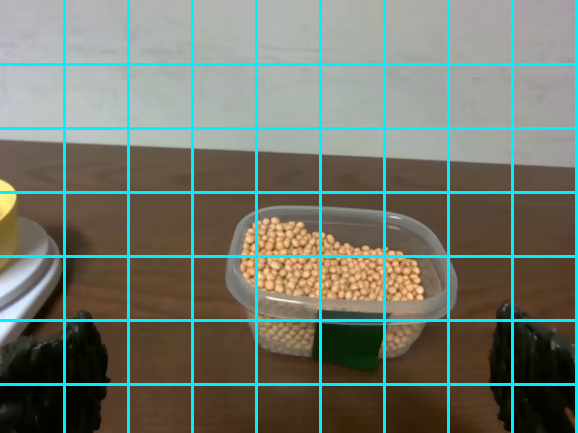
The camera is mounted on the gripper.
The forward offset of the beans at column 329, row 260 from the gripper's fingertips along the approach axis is 19 cm.
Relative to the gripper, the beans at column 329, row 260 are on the right.
